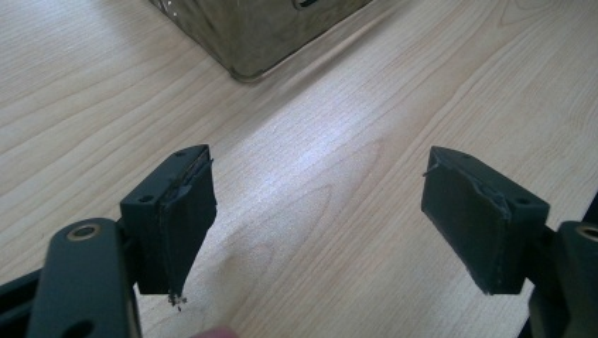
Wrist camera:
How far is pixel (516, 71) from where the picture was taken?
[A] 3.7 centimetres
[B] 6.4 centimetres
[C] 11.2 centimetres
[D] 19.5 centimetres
[D]

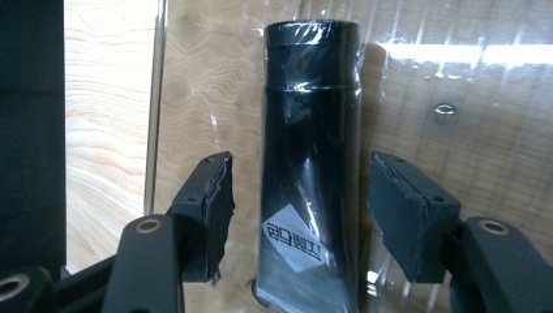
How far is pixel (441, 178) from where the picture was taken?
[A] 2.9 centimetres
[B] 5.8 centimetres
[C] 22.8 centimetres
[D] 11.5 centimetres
[D]

